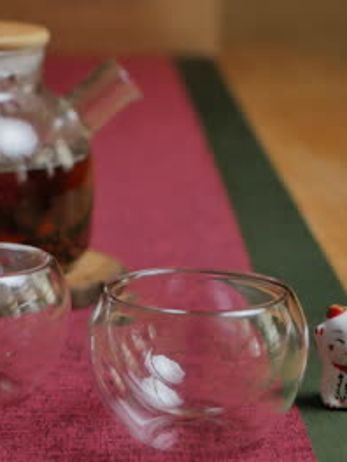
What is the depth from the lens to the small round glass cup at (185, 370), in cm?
61.6
